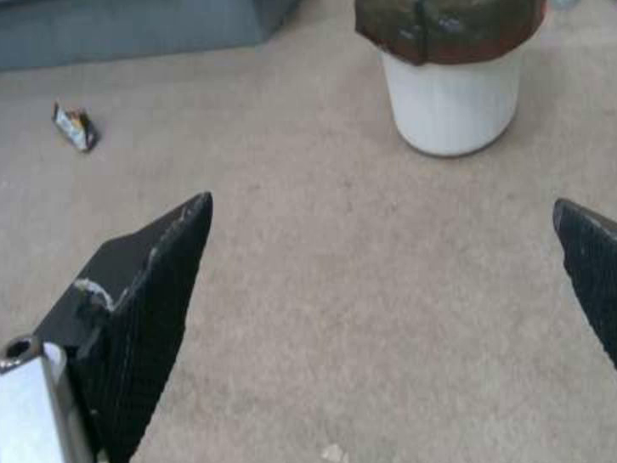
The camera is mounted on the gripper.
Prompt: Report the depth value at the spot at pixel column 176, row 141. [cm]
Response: 88.2 cm

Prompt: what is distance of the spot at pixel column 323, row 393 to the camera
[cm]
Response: 45.5 cm

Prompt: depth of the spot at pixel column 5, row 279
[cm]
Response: 77.8 cm

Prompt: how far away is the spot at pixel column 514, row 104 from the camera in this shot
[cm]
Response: 59.6 cm

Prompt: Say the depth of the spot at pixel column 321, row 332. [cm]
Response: 50.1 cm

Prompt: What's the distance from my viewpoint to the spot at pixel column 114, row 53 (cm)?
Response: 126.3 cm

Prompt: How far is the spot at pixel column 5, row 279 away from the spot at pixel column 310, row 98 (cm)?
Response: 60.5 cm

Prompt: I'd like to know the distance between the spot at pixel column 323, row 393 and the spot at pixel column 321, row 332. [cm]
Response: 6.2 cm

